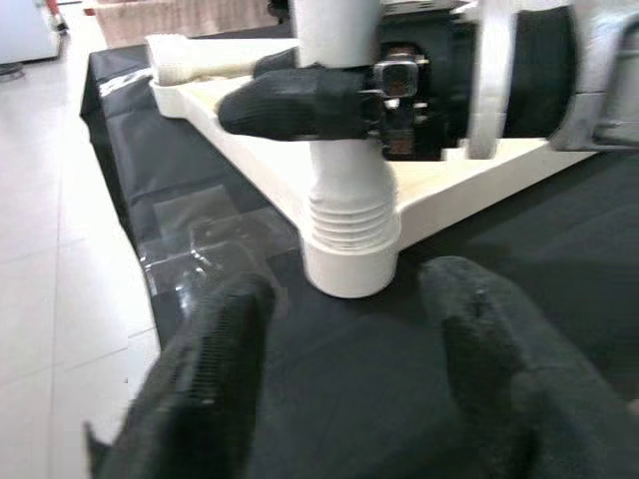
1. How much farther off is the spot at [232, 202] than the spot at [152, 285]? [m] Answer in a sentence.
My estimate is 0.07 metres.
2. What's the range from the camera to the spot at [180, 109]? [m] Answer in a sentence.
It's 0.44 metres away.
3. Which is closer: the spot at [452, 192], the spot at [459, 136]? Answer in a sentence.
The nearer one is the spot at [459, 136].
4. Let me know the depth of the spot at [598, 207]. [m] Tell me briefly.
About 0.29 metres.
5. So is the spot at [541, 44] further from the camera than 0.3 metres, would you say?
No
